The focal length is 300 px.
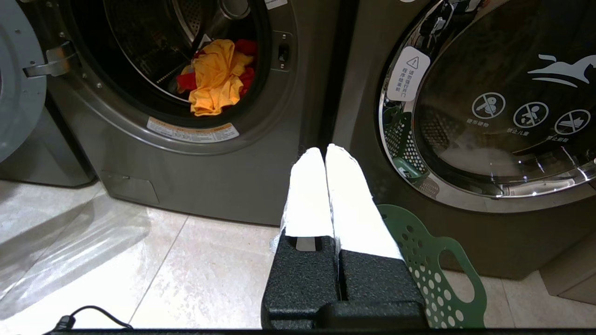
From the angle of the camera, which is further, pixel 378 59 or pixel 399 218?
pixel 399 218

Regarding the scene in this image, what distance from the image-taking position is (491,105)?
21.34 inches

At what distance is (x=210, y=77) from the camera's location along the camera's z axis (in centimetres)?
79.0

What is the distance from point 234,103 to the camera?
29.26 inches

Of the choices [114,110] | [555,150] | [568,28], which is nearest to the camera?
[568,28]

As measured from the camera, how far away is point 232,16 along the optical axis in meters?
1.076

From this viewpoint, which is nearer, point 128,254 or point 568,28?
point 568,28

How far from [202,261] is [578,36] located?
951mm

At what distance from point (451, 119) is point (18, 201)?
1.278 m

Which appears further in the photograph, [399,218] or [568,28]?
[399,218]

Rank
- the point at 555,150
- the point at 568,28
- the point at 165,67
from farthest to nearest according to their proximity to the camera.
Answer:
the point at 165,67
the point at 555,150
the point at 568,28

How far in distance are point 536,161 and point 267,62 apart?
1.955 feet

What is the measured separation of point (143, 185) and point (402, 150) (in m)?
0.750

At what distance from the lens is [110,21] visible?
73.5cm

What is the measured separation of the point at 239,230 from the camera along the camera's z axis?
37.99 inches

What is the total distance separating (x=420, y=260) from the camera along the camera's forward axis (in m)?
0.663

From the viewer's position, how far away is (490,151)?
2.017 feet

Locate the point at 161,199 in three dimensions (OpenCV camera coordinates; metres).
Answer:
(-0.423, 0.105, 0.942)

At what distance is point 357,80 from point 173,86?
599mm

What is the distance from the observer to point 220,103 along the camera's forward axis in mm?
743

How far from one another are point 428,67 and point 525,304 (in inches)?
30.97

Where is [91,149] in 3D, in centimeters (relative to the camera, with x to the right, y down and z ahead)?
(-57.7, -4.8, 84.4)

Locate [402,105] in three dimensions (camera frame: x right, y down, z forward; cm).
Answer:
(20.0, -11.5, 57.0)
